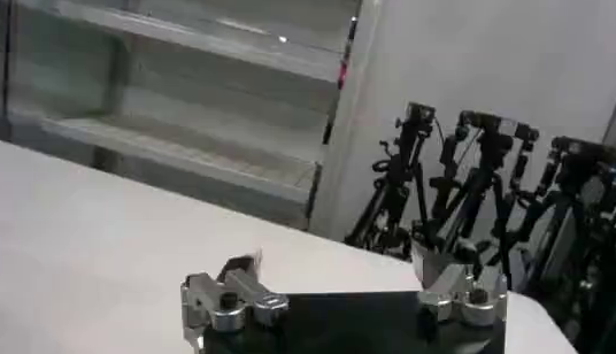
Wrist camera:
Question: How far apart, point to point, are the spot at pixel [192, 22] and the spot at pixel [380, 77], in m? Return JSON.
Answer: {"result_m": 0.77}

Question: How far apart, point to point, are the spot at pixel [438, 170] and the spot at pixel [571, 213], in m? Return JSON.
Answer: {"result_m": 0.50}

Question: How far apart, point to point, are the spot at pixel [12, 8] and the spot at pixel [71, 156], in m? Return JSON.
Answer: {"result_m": 0.55}

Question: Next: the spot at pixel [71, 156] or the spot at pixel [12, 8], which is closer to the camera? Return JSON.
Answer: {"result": "spot at pixel [12, 8]"}

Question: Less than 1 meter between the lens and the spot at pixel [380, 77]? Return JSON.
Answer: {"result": false}

